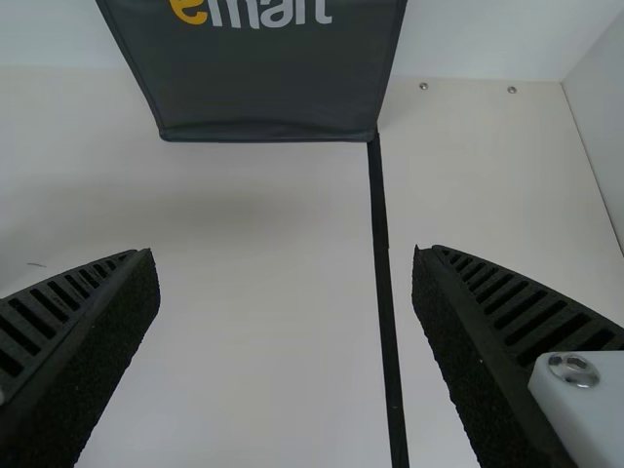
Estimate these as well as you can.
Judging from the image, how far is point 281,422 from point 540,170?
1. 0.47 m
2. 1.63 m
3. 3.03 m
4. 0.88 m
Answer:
1
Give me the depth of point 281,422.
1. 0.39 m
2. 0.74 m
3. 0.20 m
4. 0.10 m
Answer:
1
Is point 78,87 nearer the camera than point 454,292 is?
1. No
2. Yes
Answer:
1
